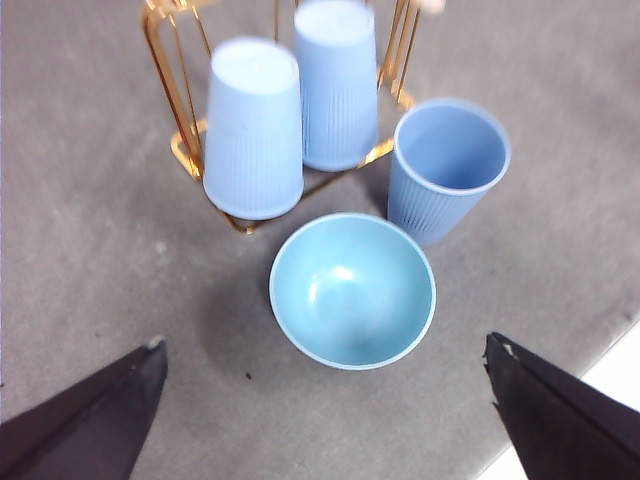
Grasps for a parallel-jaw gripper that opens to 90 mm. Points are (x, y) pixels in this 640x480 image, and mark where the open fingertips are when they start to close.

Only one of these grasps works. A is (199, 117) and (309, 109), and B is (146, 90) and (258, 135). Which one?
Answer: A

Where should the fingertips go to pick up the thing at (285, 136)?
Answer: [[188, 106], [317, 117]]

